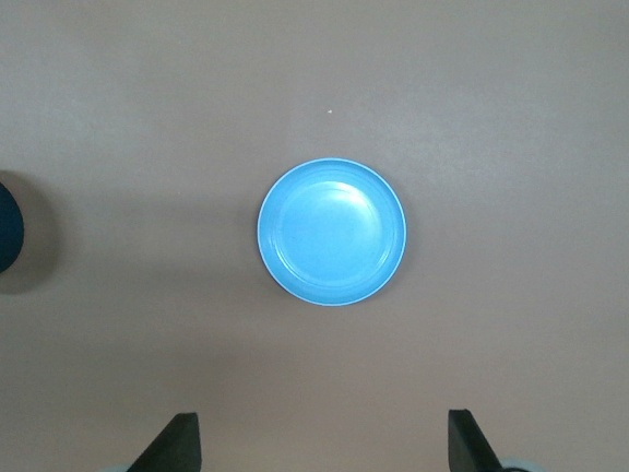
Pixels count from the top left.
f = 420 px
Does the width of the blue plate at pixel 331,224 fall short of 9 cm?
No.
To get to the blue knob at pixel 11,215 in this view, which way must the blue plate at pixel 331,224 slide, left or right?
left
